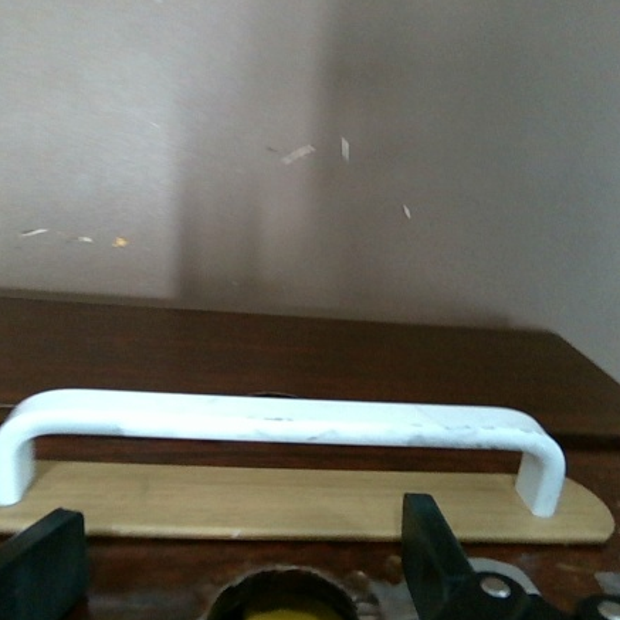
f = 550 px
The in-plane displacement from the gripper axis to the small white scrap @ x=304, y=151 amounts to 2.5 cm to the right and 12.6 cm up.
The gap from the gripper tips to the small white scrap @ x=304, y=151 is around 17.9 cm.
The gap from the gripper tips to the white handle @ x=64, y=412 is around 5.9 cm.
